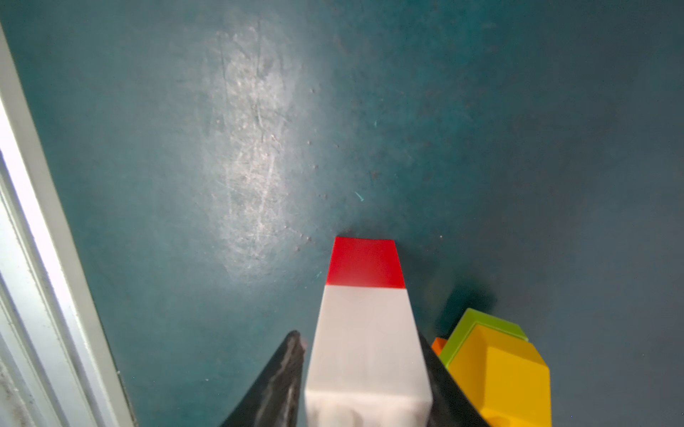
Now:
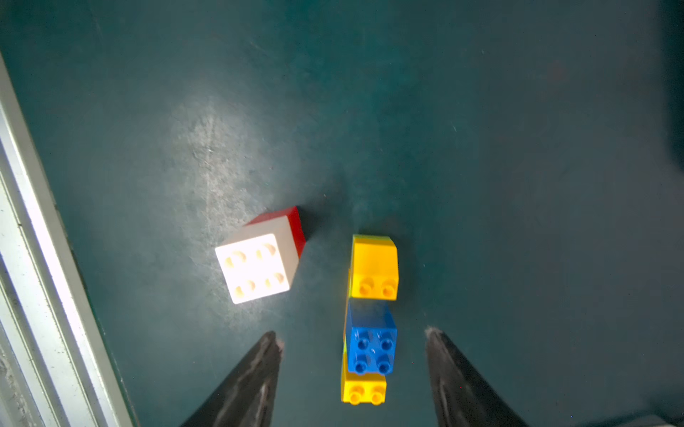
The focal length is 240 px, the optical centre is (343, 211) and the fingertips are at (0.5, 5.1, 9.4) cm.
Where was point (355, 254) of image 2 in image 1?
[486, 364]
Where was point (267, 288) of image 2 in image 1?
out of view
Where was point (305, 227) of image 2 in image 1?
[404, 271]
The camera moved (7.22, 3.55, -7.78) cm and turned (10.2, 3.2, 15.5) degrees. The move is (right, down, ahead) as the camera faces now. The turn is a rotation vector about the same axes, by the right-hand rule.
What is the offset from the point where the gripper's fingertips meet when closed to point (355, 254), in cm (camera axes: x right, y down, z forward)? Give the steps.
Same point in image 1: (486, 364)
Lens distortion: small
Without the rotation = (486, 364) rotated by (-10.2, -3.2, -15.5) degrees = (529, 375)
Shift in x = 529 - 355 = 174 px
Pixels from centre = 529 - 343 = 186 px
Depth = (focal length × move right - pixels from centre × move ahead) / shift = (240 × 7.22 - 186 × (-7.78)) / 174 = (1732.8 - (-1447.08)) / 174 = 3179.88 / 174 = 18.3 cm
Right of the camera ≈ 0.9 cm
Down from the camera ≈ 3.1 cm
Offset = (right, down, depth) - fingertips = (0.9, 3.1, 18.3) - (0.5, 5.1, 9.4) = (0.4, -2.0, 8.9) cm
Between the fingers? no
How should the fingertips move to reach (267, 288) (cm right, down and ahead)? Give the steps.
Same point in image 1: out of view, so can't triangulate
Depth ≈ 13.0 cm
Right of the camera ≈ -4.1 cm
Down from the camera ≈ 3.9 cm
Offset = (right, down, depth) - fingertips = (-4.1, 3.9, 13.0) - (0.5, 5.1, 9.4) = (-4.6, -1.2, 3.6) cm
Between the fingers? no
